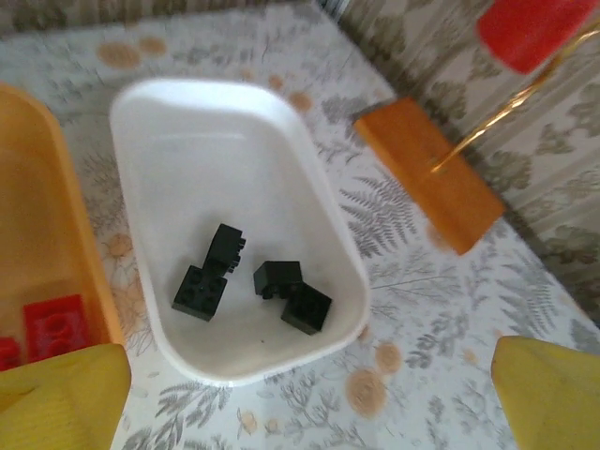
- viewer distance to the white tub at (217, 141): 37 cm
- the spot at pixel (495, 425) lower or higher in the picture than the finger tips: lower
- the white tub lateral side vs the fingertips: left
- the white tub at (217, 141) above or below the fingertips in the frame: above
